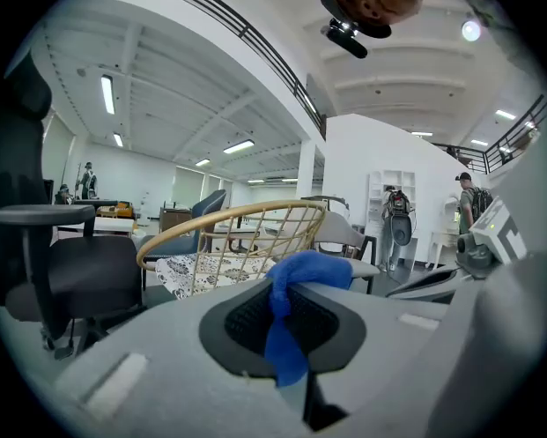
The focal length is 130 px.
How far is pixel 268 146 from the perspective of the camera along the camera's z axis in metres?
3.579

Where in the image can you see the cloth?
[284,351]

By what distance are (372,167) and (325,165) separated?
1142mm

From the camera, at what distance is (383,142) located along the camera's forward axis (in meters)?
2.312

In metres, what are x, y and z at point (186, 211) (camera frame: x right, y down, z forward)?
(-2.391, -0.182, 3.286)

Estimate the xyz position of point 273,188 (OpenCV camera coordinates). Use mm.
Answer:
(-1, -1422, 6026)

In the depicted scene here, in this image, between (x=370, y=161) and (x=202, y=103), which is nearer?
(x=202, y=103)

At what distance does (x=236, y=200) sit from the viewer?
563.8cm

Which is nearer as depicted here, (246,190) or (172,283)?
(172,283)

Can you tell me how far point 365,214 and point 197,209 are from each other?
117.43 inches

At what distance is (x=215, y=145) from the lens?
12.188ft

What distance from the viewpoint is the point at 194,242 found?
0.829 meters

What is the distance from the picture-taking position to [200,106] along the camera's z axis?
1801mm

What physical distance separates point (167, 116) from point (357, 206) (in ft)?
15.844

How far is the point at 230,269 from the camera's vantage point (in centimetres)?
49.7

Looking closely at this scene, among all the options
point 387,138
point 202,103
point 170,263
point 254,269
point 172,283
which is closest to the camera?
point 172,283

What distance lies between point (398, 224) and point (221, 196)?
2.312 m

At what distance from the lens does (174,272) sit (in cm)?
33.8
